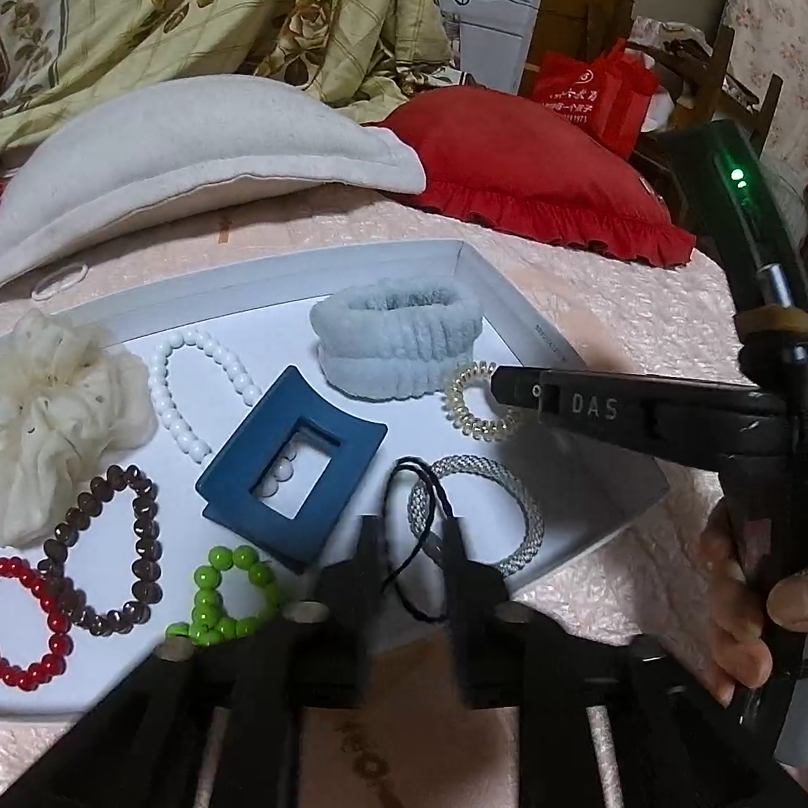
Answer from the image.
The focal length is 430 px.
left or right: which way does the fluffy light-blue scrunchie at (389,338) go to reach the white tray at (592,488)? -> right
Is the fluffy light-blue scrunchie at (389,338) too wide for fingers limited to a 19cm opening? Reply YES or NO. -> NO
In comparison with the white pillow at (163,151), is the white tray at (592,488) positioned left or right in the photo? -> right
